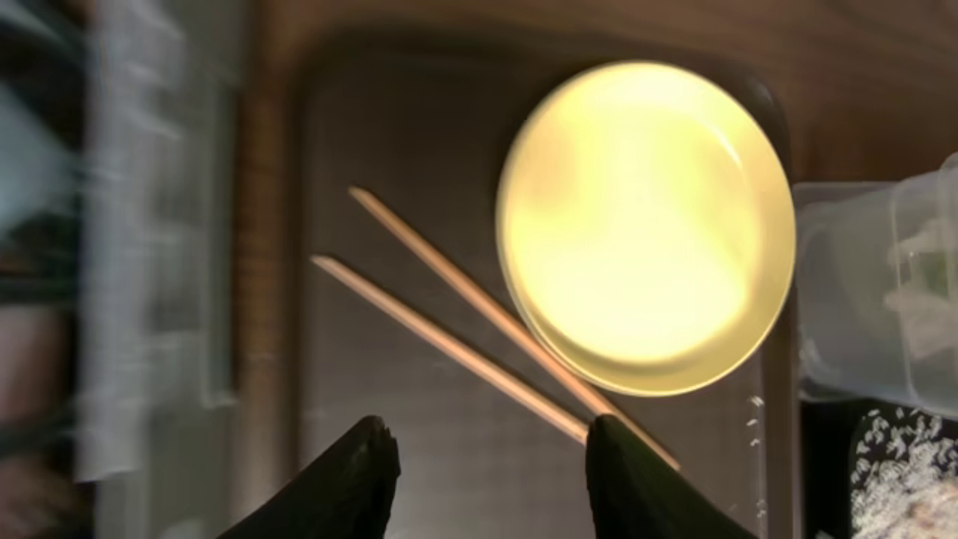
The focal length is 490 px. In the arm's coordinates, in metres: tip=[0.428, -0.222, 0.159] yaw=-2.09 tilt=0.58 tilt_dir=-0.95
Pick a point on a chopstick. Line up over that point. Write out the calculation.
Chopstick: pixel (473, 294)
Where the gripper would land: (399, 354)
Error right in the image ≈ 0.039 m
Error up in the image ≈ 0.031 m
Image right, in the arm's axes = (cos(yaw), sin(yaw)) = (cos(-2.09), sin(-2.09)) = (-0.496, -0.868)
Image up, in the arm's axes = (-sin(yaw), cos(yaw)) = (0.868, -0.496)
Move = error right × image right + error up × image up = 0.039 × (-0.496, -0.868) + 0.031 × (0.868, -0.496) = (0.008, -0.049) m
Goal = tip + move = (0.428, -0.222) + (0.008, -0.049) = (0.436, -0.271) m
Distance to move = √(0.008² + (-0.049)²) = 0.050 m
Lined up before moving (within 0.02 m)? 0.050 ≥ 0.02, so no
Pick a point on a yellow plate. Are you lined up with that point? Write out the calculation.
Yellow plate: pixel (647, 214)
Where the gripper would land: (399, 354)
Error right in the image ≈ 0.142 m
Error up in the image ≈ 0.079 m
Image right, in the arm's axes = (cos(yaw), sin(yaw)) = (cos(-2.09), sin(-2.09)) = (-0.496, -0.868)
Image up, in the arm's axes = (-sin(yaw), cos(yaw)) = (0.868, -0.496)
Move = error right × image right + error up × image up = 0.142 × (-0.496, -0.868) + 0.079 × (0.868, -0.496) = (-0.002, -0.162) m
Goal = tip + move = (0.428, -0.222) + (-0.002, -0.162) = (0.426, -0.384) m
Distance to move = √((-0.002)² + (-0.162)²) = 0.162 m
Lined up (within 0.02 m)? 0.162 ≥ 0.02, so no
